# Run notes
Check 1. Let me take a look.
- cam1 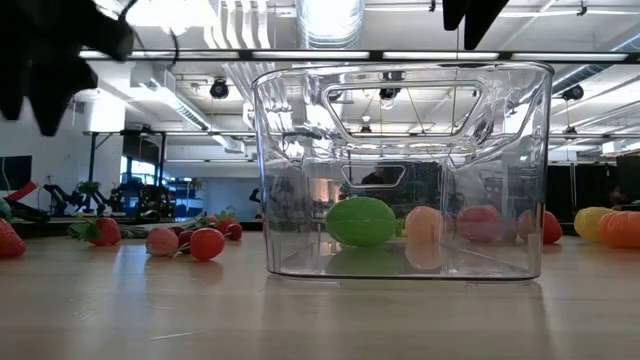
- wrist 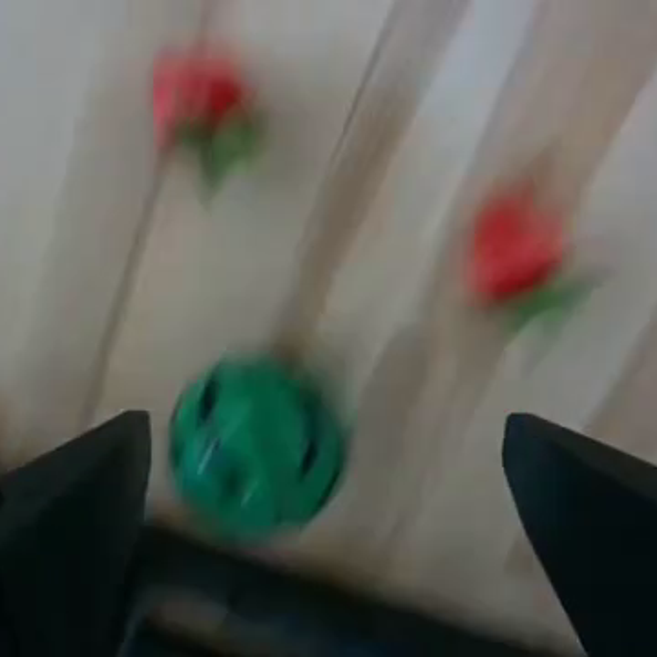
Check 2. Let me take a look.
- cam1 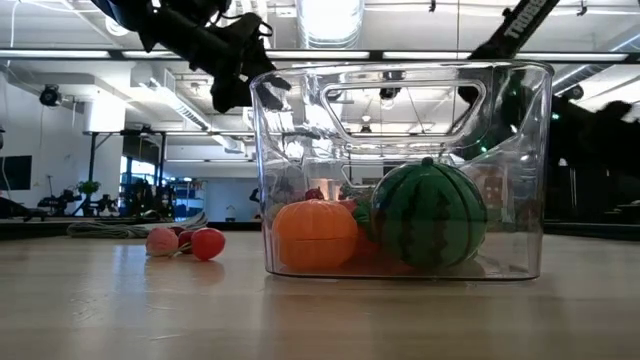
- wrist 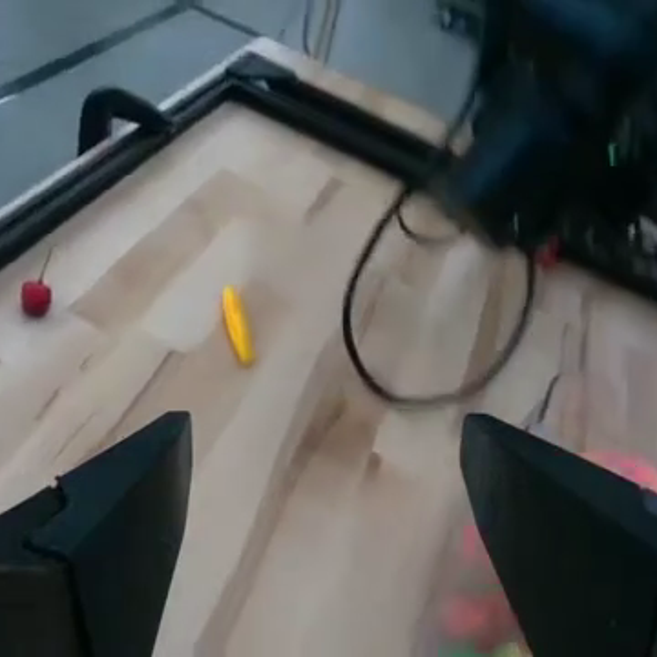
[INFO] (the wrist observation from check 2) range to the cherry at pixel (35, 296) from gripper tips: 31 cm
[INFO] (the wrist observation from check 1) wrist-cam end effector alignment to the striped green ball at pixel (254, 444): Left: 2 cm / down: 4 cm
